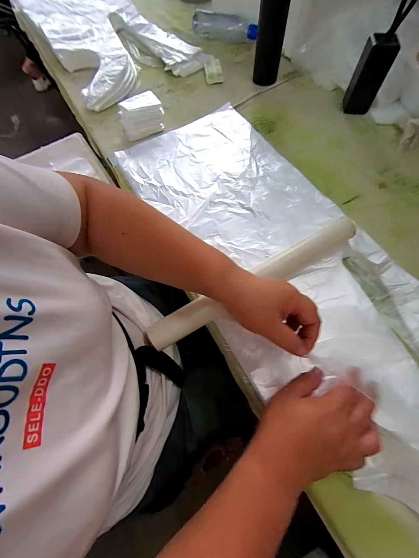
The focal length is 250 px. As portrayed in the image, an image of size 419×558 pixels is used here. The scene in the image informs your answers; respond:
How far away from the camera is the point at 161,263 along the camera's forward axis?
0.311 metres

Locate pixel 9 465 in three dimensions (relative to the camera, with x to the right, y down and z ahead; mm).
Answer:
(-134, 125, 165)

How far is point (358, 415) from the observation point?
26.9cm

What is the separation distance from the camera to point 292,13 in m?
0.596

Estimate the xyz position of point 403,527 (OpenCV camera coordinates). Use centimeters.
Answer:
(21.6, 27.6, 27.5)

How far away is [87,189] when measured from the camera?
0.286 meters

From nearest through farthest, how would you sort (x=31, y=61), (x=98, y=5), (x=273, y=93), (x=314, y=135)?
(x=314, y=135)
(x=273, y=93)
(x=98, y=5)
(x=31, y=61)

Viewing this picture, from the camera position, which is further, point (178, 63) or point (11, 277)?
point (178, 63)

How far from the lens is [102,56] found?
2.204 ft

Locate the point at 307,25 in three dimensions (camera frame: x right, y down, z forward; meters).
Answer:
(0.239, -0.616, 0.601)

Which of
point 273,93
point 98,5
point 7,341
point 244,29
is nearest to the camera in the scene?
point 7,341

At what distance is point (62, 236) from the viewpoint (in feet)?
0.870

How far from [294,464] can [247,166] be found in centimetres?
49.9

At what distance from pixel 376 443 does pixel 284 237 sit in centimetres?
31.0

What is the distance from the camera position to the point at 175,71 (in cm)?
70.6

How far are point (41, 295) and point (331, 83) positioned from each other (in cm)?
81.2

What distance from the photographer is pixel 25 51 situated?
1.652 m

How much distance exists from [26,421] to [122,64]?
83.5 centimetres

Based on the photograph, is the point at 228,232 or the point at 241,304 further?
the point at 228,232

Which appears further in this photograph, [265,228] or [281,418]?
[265,228]

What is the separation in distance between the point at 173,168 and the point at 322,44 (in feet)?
1.658

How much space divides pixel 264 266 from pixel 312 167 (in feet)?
0.955

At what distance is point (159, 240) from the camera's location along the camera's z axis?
290 millimetres
